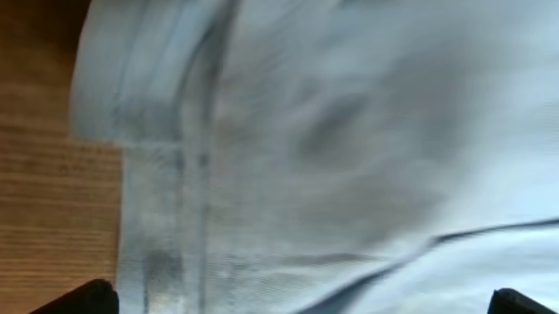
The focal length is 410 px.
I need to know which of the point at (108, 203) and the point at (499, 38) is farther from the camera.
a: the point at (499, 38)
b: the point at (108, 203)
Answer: b
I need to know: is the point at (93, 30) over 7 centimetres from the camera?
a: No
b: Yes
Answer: b
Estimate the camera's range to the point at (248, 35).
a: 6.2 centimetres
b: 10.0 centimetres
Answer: b
